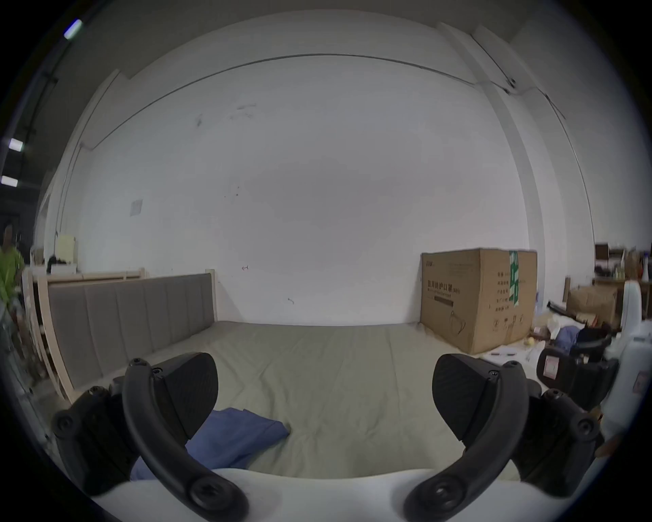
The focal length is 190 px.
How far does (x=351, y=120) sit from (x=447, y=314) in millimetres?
1556

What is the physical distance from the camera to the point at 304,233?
1296 millimetres

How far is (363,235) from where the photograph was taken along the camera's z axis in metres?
1.293

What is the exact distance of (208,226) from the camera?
1.301m

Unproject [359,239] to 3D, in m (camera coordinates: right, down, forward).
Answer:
(0.224, -0.150, 1.293)

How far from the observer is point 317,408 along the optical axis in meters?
0.456

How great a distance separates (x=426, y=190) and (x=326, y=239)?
85.5cm

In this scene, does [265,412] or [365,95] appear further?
[365,95]

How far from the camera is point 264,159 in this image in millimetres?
1298

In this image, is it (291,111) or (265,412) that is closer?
(265,412)

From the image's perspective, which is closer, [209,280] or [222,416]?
[222,416]

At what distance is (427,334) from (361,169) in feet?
3.920

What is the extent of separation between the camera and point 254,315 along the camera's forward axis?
4.227 ft

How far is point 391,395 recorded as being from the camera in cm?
50.1

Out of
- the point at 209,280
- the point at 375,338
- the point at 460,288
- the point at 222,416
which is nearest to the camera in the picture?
the point at 222,416

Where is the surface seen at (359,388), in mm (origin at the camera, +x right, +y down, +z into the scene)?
(110, 427, 553)

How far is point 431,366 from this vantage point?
64.1cm

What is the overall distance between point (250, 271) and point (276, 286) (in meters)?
0.222

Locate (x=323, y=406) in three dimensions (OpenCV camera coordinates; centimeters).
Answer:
(-0.8, 42.6, 46.6)

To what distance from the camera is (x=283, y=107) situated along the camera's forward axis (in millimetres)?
1293

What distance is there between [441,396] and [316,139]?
158.6 centimetres

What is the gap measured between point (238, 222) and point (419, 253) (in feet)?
4.369

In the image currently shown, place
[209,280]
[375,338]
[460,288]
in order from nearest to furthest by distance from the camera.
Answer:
[460,288] → [375,338] → [209,280]
